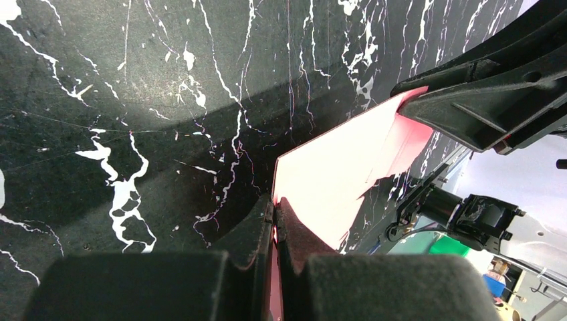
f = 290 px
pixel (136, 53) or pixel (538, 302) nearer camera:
pixel (136, 53)
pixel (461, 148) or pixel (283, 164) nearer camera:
pixel (283, 164)
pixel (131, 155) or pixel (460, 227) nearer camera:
pixel (131, 155)
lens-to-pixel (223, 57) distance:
16 cm
